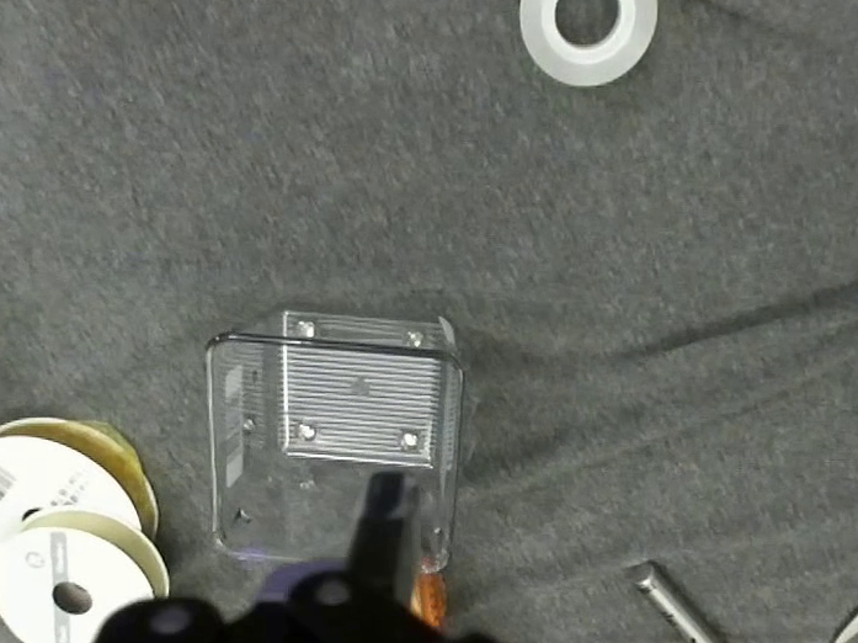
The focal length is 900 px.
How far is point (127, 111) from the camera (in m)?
0.385
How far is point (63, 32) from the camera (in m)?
0.372
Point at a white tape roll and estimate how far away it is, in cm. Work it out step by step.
Position in the image: (584, 65)
Opposite edges: (521, 25), (655, 25)
Size in the image = 655 - 521 = 134 px
Physical size ≈ 5.4 cm
Depth = focal length · physical size / size in the image = 900 · 5.4 / 134 = 36.3 cm
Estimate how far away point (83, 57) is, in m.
0.376
